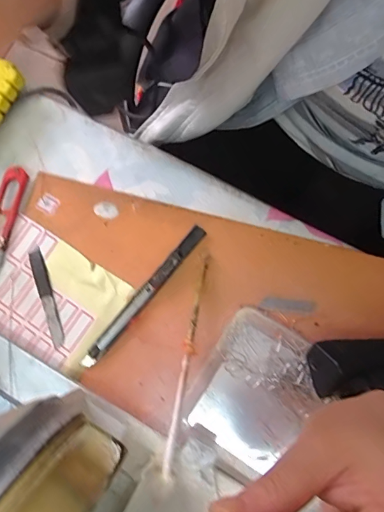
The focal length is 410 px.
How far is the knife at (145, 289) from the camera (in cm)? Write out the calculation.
Opposite edges: (201, 228), (83, 366)
Real size across the line of sight ≈ 13.9 cm
Size in the image = sqrt((201 - 83)^2 + (366 - 228)^2) = 182 px
Depth = focal length * real size / size in the image = 410 * 13.9 / 182 = 31.3 cm
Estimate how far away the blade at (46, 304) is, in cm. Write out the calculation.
Opposite edges: (33, 250), (61, 347)
Real size across the line of sight ≈ 7.8 cm
Size in the image = sqrt((61 - 33)^2 + (347 - 250)^2) = 101 px
Depth = focal length * real size / size in the image = 410 * 7.8 / 101 = 31.7 cm
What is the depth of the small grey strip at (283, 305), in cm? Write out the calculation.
Opposite edges: (259, 302), (315, 308)
Real size across the line of sight ≈ 4.2 cm
Size in the image = sqrt((315 - 259)^2 + (308 - 302)^2) = 56 px
Depth = focal length * real size / size in the image = 410 * 4.2 / 56 = 30.8 cm
